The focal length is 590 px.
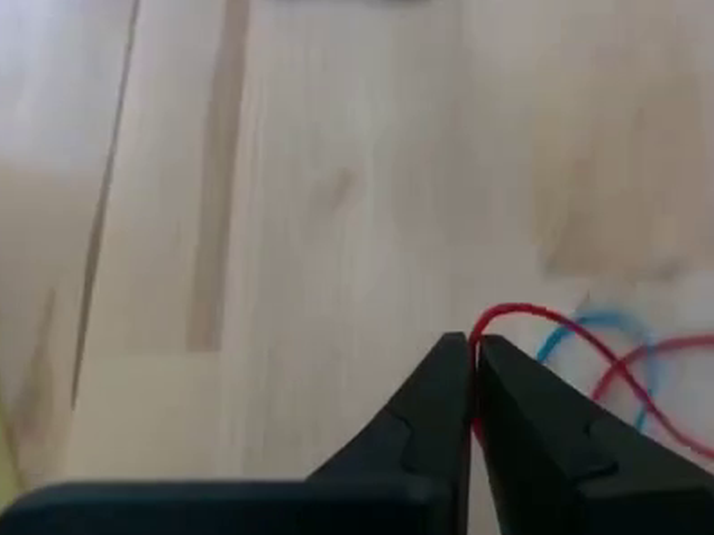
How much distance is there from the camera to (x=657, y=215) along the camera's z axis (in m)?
0.140

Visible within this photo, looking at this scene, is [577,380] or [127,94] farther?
[127,94]

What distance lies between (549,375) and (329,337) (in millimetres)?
80

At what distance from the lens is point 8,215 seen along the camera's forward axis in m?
0.203

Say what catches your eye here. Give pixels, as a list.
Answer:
- red rubber band [702, 400]

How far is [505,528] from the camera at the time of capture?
0.085 m

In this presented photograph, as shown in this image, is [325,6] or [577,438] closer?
[577,438]

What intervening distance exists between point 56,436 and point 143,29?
0.449 feet

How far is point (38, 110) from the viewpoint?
21.4 centimetres

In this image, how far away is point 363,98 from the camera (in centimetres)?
17.6

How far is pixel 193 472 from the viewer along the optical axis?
156mm

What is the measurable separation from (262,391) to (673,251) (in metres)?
0.111

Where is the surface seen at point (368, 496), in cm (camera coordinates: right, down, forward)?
(0.1, 1.4, 3.5)

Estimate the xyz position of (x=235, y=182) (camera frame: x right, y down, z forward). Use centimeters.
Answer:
(-3.6, -2.6, 18.0)

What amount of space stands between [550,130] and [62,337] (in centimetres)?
15.3

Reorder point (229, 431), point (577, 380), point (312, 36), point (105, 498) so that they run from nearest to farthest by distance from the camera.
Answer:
point (105, 498) < point (577, 380) < point (229, 431) < point (312, 36)

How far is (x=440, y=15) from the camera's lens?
0.177 m

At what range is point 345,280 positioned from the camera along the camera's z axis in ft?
0.525
